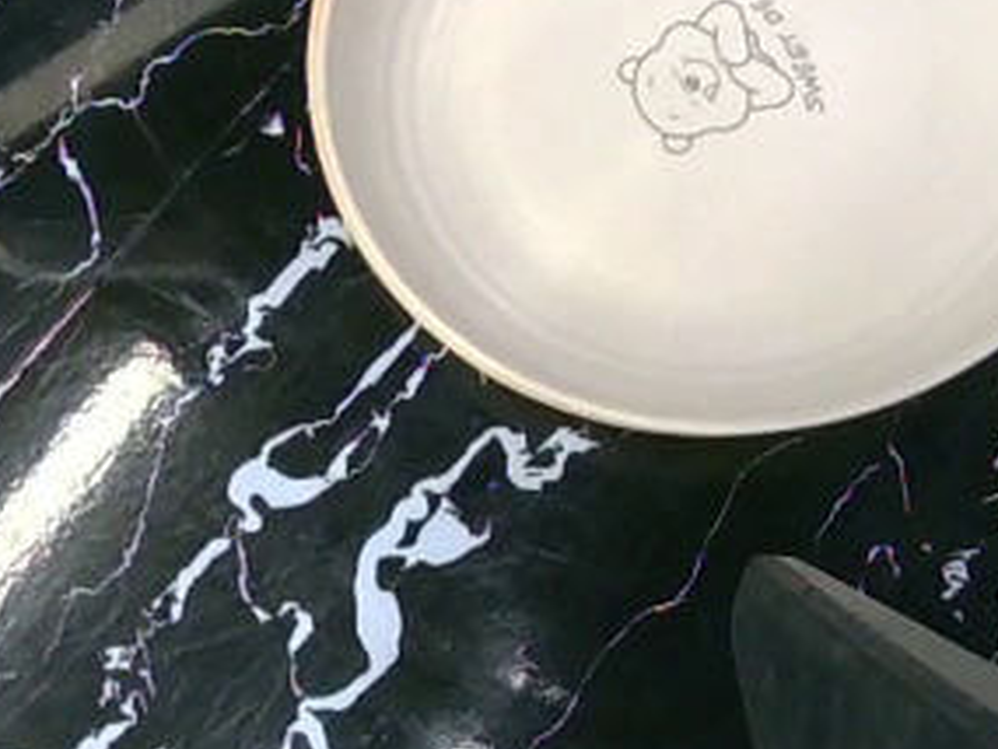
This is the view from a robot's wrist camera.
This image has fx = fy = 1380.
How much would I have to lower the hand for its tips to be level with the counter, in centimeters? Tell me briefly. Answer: To bring its tips level with the counter, the hand must descend 20.7cm.
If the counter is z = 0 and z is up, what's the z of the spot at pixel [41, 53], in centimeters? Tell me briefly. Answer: The spot at pixel [41, 53] is 0.0cm above the counter.
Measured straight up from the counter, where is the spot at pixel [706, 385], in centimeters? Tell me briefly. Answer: Relative to the counter, the height of the spot at pixel [706, 385] is 1.6cm.
